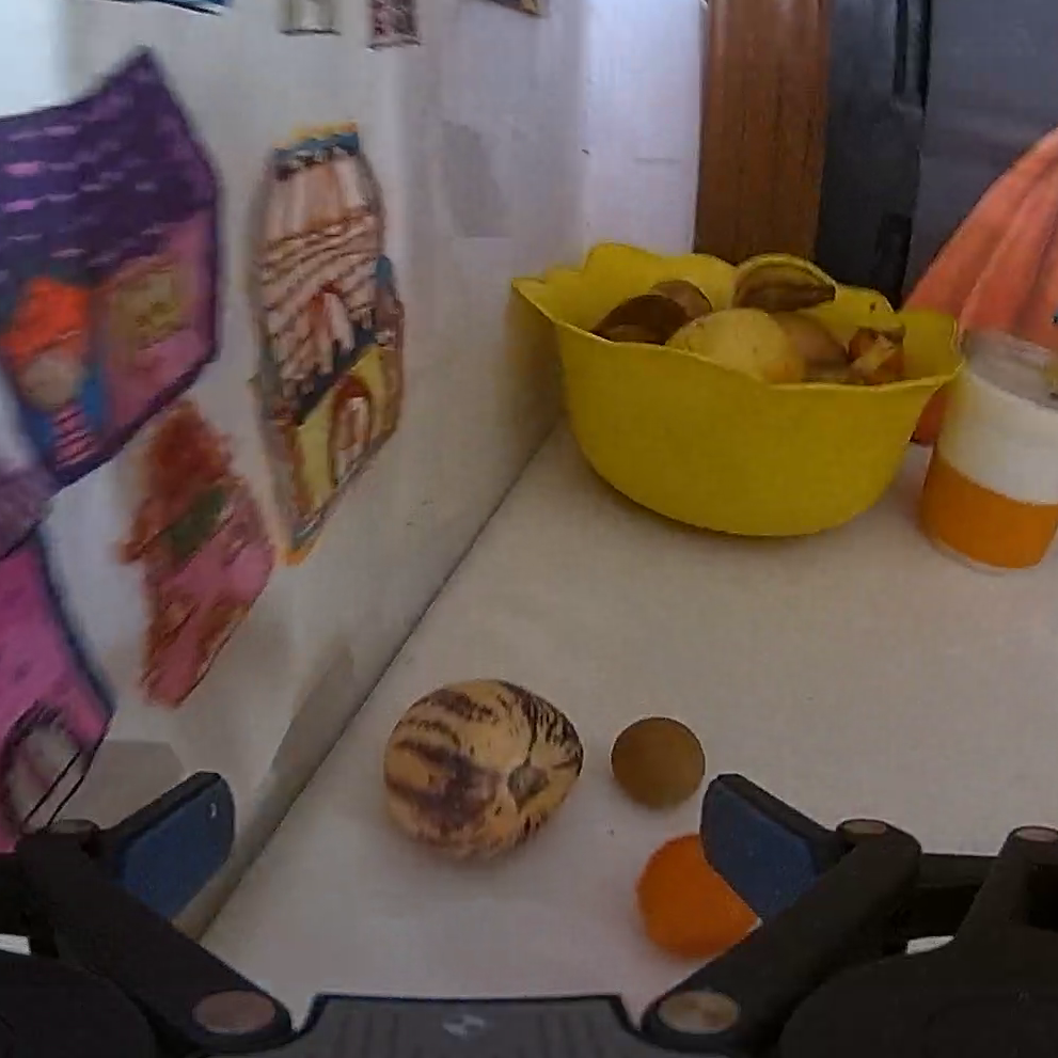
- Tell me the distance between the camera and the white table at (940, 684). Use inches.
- That's 10.7 inches.
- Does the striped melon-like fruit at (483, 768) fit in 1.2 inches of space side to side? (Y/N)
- N.
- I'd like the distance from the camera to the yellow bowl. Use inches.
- Roughly 11.7 inches.
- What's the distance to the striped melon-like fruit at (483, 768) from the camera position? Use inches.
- I'd say 7.7 inches.
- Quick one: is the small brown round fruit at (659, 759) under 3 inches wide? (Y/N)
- Y.
